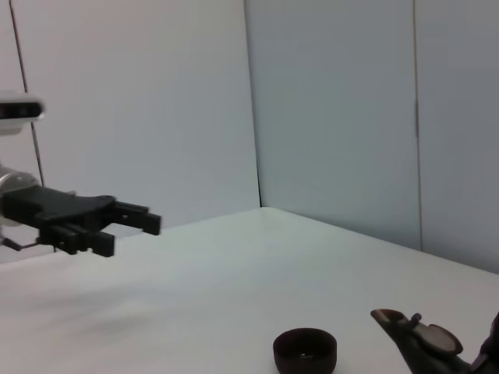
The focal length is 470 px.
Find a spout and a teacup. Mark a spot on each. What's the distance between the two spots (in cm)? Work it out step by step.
Spout: at (413, 333), depth ≈ 27.0 cm
Teacup: at (305, 351), depth ≈ 39.1 cm
Gap across the image ≈ 7.1 cm
Depth gap = 39.1 - 27.0 = 12.1 cm
Straight-line distance = sqrt(gap across the image^2 + depth gap^2) = sqrt(7.1^2 + 12.1^2) = 14.0 cm
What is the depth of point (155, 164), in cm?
85.9
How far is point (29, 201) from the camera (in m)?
0.472
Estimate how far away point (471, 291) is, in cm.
51.4
